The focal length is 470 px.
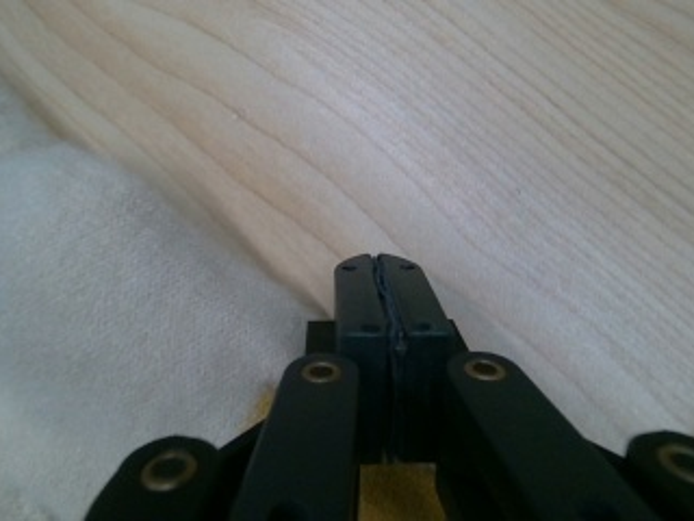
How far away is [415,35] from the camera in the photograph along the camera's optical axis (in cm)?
13.5

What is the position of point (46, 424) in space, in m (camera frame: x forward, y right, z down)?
(0.090, -0.059, 0.032)

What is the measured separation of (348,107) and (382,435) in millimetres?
89

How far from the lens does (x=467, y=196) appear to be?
12.1cm

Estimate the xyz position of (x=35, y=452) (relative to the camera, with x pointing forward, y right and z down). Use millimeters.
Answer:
(90, -61, 38)

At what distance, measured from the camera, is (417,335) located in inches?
2.90

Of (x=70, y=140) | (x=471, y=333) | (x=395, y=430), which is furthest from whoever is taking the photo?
(x=70, y=140)

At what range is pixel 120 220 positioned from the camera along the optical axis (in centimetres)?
9.2

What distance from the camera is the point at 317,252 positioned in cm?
12.0

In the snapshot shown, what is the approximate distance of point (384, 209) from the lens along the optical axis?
0.122 metres

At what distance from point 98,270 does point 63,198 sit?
0.069 feet

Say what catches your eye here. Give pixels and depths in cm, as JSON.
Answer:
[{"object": "glove", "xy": [37, 326], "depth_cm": 9.3}]

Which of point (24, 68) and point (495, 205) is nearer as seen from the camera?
point (495, 205)

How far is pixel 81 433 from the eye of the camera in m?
0.090

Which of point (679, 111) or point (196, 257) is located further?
point (679, 111)

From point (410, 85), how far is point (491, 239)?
0.159ft

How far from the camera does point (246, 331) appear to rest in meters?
0.091

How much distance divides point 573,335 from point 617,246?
0.025 metres
